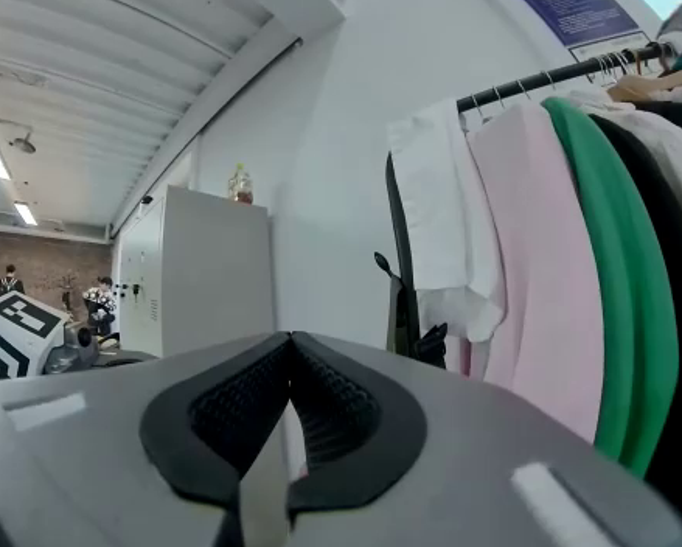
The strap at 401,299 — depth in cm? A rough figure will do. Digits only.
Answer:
41
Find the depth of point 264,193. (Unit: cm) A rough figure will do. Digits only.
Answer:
92
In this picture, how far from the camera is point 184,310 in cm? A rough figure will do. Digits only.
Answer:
56
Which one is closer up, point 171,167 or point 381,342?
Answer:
point 381,342
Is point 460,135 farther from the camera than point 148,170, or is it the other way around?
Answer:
point 148,170
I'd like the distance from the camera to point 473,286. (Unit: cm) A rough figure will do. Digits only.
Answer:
30
